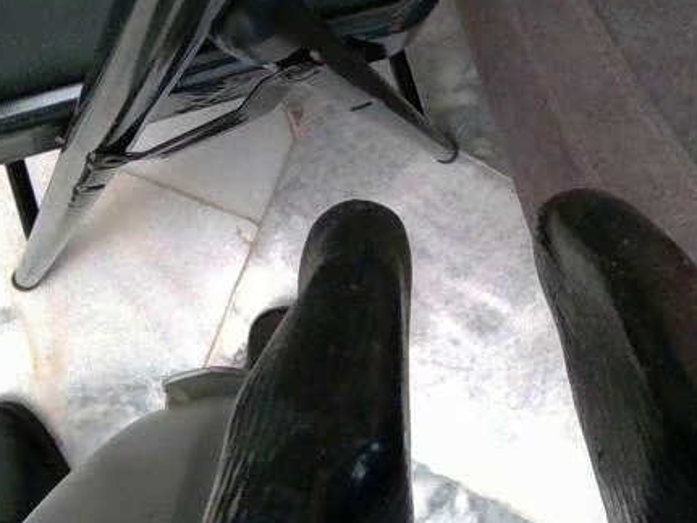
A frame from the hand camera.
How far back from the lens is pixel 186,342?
About 641 mm.
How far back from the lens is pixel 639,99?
About 258 mm.
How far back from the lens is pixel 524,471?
About 643 mm.
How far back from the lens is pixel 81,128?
About 233 mm.
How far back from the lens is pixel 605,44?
About 261 mm.
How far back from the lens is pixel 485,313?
About 641 mm.
